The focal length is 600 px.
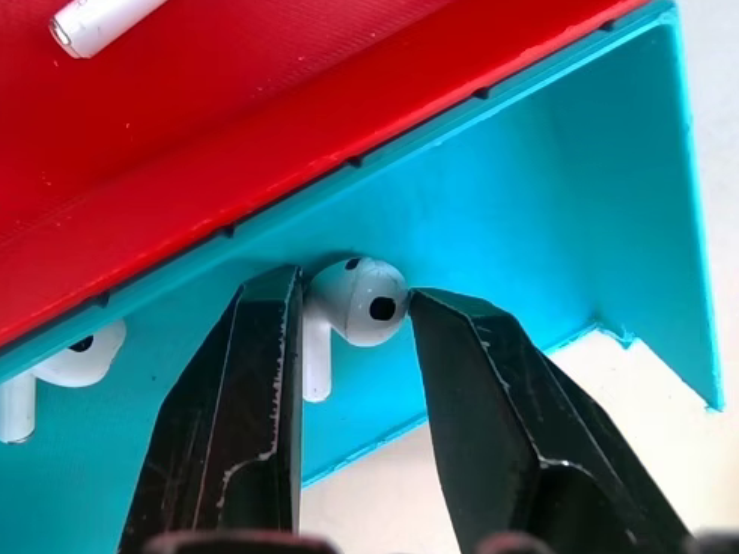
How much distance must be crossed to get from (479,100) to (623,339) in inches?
3.05

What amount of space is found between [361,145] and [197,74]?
0.113ft

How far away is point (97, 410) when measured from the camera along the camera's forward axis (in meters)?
0.106

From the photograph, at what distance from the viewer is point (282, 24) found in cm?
8.8

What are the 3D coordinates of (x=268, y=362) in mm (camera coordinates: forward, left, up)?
(71, 12, -10)

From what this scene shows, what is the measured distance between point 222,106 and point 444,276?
0.173ft

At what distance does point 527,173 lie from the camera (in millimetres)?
111

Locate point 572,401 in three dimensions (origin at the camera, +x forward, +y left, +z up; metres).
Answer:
(0.070, -0.023, -0.014)

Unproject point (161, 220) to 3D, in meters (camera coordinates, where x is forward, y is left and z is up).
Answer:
(0.073, 0.026, 0.007)

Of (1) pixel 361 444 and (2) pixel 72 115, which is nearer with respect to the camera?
(2) pixel 72 115

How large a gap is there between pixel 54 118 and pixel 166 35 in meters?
0.021

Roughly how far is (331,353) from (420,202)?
0.111ft

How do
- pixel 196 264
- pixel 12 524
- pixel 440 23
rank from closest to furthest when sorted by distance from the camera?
pixel 196 264
pixel 440 23
pixel 12 524

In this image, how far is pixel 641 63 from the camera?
0.253 ft

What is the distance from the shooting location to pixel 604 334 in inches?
5.41

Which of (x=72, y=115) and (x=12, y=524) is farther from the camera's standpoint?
(x=12, y=524)

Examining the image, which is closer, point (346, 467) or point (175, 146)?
point (175, 146)

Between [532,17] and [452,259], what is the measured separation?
4.9 centimetres

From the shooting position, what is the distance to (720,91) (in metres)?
0.120

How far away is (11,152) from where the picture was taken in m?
0.083

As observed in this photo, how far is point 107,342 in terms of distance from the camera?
3.66 inches

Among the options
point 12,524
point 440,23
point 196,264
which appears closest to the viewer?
point 196,264

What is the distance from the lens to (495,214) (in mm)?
114
